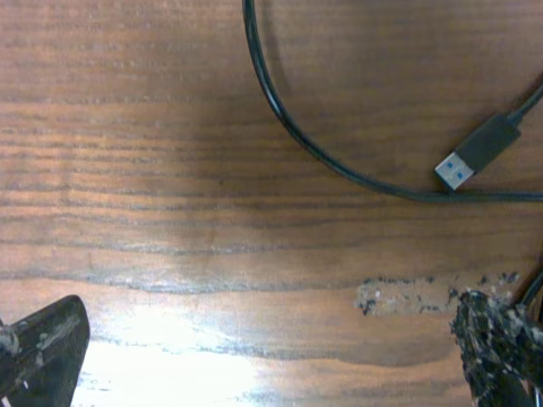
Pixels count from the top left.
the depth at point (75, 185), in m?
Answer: 0.156 metres.
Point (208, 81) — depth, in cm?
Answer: 16.0 centimetres.
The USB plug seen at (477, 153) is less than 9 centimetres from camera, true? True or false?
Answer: False.
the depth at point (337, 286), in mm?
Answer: 161 millimetres.
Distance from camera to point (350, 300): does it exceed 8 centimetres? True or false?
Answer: True.
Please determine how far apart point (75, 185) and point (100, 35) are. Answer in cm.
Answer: 6.7 centimetres.
